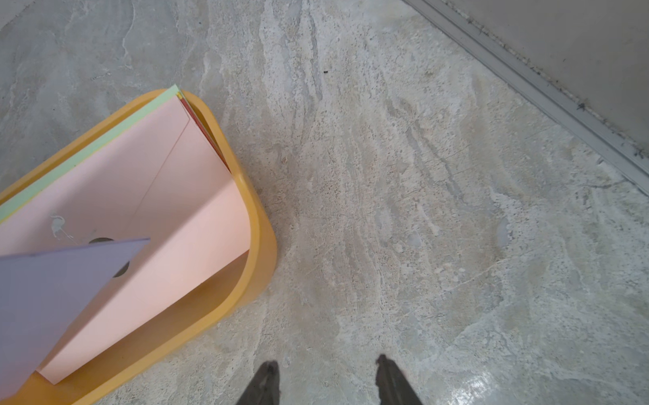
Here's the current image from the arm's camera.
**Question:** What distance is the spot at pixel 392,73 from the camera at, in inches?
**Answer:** Approximately 9.6 in

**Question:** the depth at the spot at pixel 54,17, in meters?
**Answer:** Approximately 0.352 m

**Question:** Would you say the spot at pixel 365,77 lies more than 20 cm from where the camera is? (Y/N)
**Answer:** Y

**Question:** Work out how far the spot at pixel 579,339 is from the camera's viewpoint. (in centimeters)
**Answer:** Approximately 17.0 cm

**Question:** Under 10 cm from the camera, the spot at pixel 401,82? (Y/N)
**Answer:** N

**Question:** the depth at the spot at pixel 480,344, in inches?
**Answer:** Approximately 7.0 in

